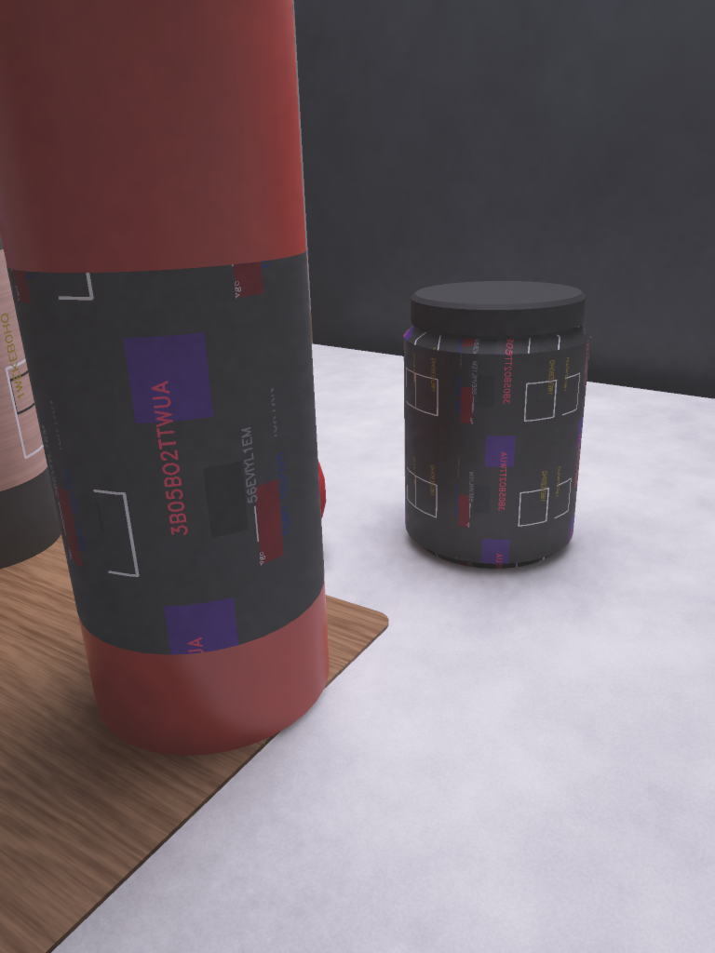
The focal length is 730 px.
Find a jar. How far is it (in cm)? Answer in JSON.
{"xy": [493, 420], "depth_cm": 31.9}
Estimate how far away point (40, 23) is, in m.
0.164
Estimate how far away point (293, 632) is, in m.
0.243
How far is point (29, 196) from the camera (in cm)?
18.2
